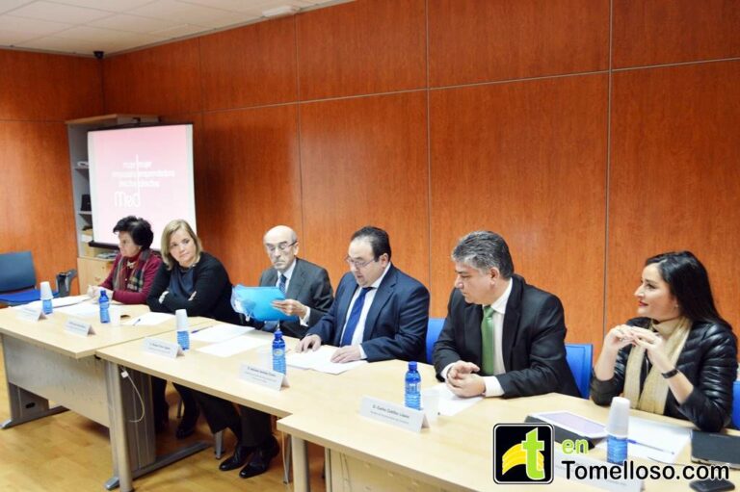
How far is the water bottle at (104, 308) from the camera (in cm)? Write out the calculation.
Endpoints: (102, 288), (105, 323)
Physical size ~ 19.6 cm
Size in pixels = sqrt((105 - 102)**2 + (323 - 288)**2) = 35 px
Focal length ~ 680 px
Depth = focal length * physical size / size in pixels = 680 * 19.6 / 35 = 380.8 cm
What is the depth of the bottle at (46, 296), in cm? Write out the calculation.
Endpoints: (44, 281), (49, 314)
Physical size ~ 21.1 cm
Size in pixels = sqrt((49 - 44)**2 + (314 - 281)**2) = 33 px
Depth = focal length * physical size / size in pixels = 680 * 21.1 / 33 = 434.8 cm
